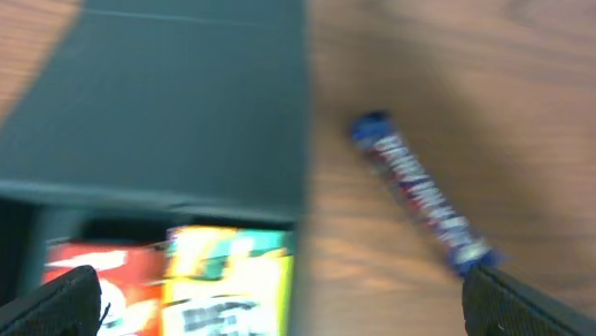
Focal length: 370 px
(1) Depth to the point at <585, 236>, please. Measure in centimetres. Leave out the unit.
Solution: 31.8
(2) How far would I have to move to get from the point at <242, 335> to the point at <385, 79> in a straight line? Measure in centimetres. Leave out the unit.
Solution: 23.3
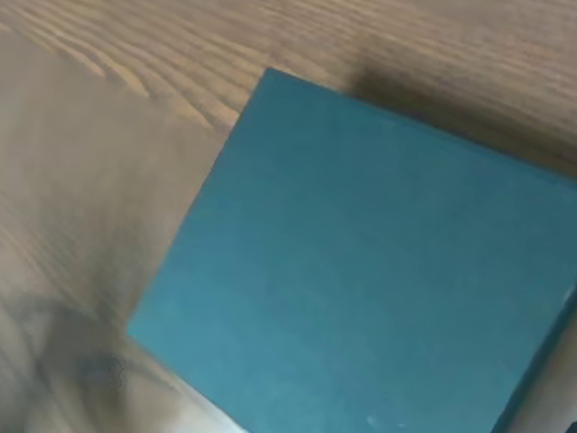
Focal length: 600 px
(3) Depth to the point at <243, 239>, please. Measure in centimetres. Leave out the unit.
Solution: 33.5
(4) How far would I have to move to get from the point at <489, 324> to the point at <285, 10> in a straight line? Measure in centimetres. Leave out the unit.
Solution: 30.2
